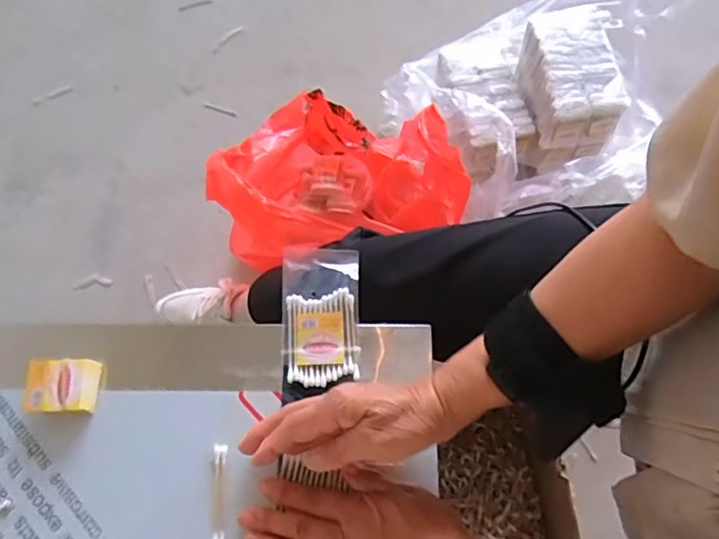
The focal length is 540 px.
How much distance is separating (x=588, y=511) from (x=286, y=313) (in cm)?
48.3

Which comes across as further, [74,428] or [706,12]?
[706,12]

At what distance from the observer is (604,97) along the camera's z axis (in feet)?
2.644

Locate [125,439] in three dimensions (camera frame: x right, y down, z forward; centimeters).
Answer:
(-18.8, 13.7, 43.7)

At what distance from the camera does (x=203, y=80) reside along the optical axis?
44.33 inches

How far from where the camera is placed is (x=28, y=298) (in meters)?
0.931

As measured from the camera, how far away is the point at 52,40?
117.2 centimetres

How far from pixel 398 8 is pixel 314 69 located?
228 mm

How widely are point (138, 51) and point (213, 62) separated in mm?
162

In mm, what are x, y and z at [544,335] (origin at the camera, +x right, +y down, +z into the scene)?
(119, 42, 348)

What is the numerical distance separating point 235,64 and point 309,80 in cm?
16.3

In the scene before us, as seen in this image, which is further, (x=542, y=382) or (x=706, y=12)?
(x=706, y=12)

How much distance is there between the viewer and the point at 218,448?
1.422ft

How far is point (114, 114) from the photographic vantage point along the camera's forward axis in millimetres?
1105

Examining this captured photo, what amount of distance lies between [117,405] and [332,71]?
892mm

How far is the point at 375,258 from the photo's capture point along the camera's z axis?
49.8 cm

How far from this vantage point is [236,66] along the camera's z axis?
3.769ft

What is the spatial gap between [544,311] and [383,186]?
495 millimetres

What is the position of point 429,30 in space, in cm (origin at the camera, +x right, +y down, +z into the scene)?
(14.6, -50.2, 113.9)

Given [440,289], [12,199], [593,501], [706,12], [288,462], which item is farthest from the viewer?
[12,199]

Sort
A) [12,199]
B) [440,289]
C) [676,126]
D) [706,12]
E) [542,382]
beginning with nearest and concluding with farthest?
1. [676,126]
2. [542,382]
3. [440,289]
4. [706,12]
5. [12,199]

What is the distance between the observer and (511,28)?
0.903m
